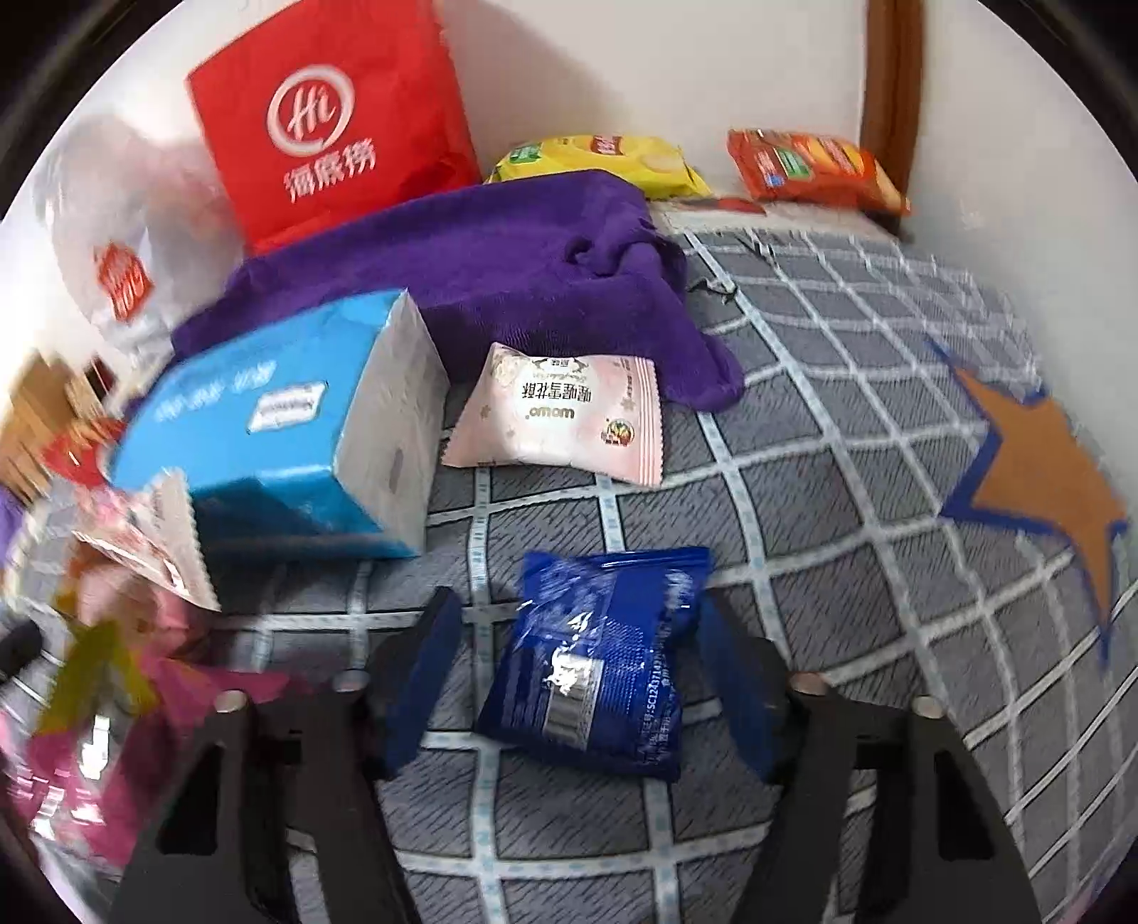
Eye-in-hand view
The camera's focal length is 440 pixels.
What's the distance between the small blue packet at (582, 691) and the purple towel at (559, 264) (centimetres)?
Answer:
22 cm
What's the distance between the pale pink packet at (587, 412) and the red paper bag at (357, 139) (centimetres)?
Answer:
33 cm
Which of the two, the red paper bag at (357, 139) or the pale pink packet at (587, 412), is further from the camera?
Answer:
the red paper bag
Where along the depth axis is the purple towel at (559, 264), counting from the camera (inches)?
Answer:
9 in
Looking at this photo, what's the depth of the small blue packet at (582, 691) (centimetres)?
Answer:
10 cm
